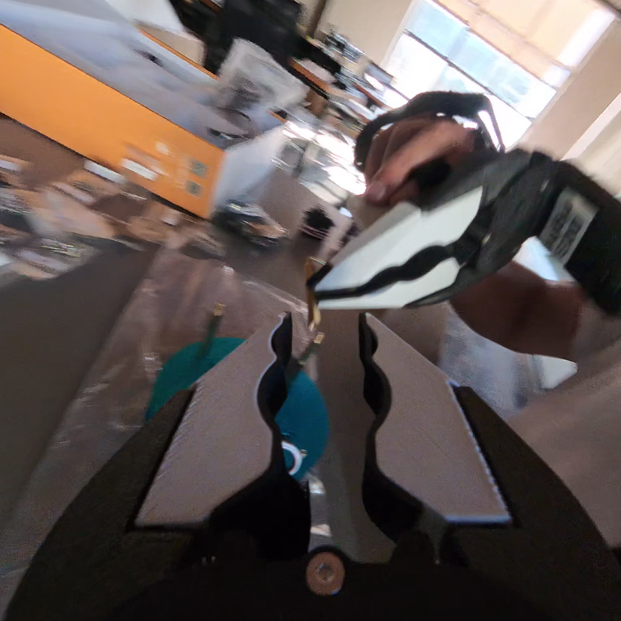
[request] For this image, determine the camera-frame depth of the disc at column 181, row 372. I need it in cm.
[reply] about 22.9 cm
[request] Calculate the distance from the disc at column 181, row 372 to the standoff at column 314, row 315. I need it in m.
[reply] about 0.104 m
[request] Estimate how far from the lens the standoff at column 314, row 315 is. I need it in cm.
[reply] about 18.5 cm
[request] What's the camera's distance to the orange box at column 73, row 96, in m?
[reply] about 0.414 m
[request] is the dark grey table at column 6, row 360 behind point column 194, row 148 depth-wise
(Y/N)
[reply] N
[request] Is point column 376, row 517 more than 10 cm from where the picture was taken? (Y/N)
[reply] N
